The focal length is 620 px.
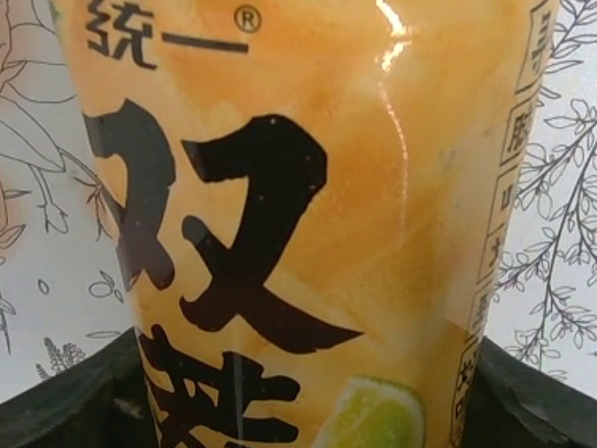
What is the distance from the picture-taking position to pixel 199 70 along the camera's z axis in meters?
0.06

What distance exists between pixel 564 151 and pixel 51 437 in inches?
4.36

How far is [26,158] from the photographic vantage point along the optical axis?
0.13 m

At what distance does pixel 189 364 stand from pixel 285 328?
0.63 inches

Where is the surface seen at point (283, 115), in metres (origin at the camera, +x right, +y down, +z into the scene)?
(-0.001, -0.010, 0.060)

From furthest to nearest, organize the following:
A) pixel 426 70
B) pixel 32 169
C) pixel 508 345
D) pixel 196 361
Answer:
pixel 508 345
pixel 32 169
pixel 196 361
pixel 426 70

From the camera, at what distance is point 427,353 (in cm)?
8.1

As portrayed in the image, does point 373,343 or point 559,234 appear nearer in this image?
point 373,343

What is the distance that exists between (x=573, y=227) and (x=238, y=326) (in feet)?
0.32

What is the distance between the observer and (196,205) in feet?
0.22

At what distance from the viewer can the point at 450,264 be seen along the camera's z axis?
0.246 feet

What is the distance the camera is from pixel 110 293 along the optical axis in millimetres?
149

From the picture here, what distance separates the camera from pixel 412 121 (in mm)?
62

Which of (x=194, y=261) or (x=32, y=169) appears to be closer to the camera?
(x=194, y=261)

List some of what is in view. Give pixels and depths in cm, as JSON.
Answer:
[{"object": "amber bottle", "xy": [307, 226], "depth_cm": 6.7}]

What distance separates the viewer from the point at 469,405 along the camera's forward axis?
0.10 m

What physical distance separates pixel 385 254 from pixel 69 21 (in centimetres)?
4.2

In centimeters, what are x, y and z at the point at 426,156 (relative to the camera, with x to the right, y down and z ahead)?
(1.3, -0.7, 6.5)
